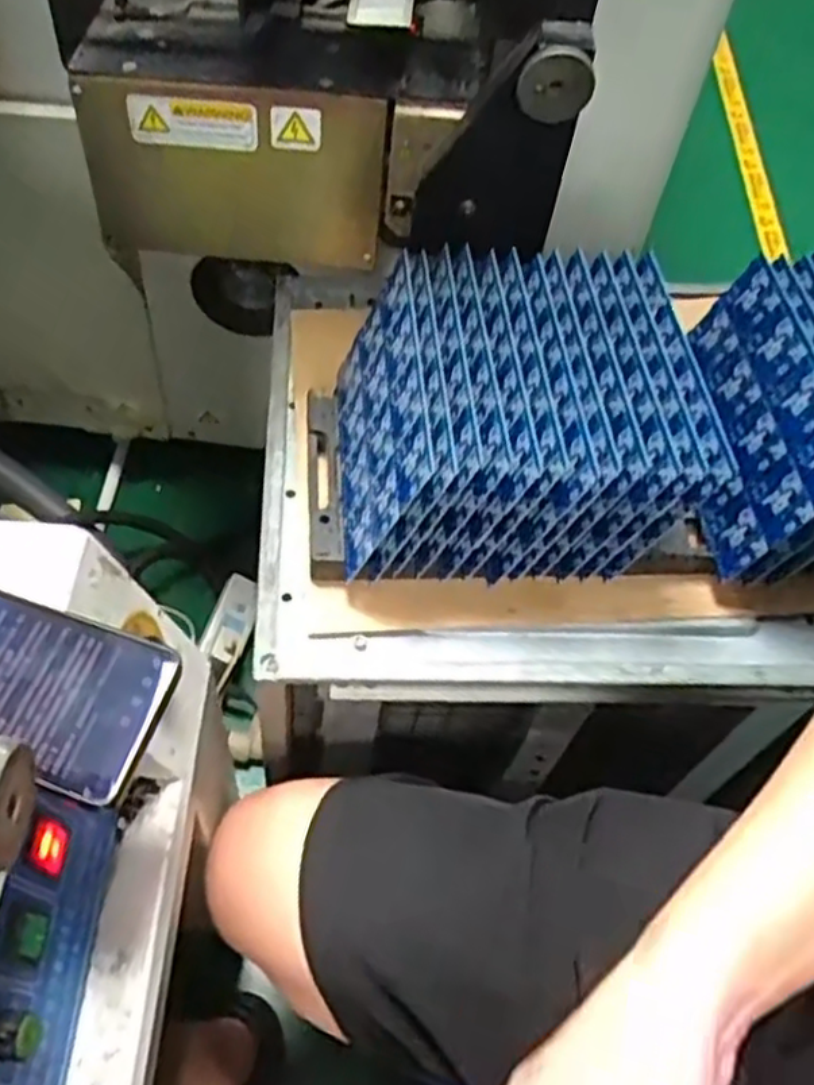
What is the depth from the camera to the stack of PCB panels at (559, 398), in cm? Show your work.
Edge pixels: (337, 436), (727, 439)
Actual size parallel to the image plane ~ 26.5 cm
Size in the image = sqrt((727 - 337)**2 + (439 - 436)**2) = 390 px
Focal length ~ 880 px
Depth = focal length * actual size / size in the image = 880 * 26.5 / 390 = 59.8 cm
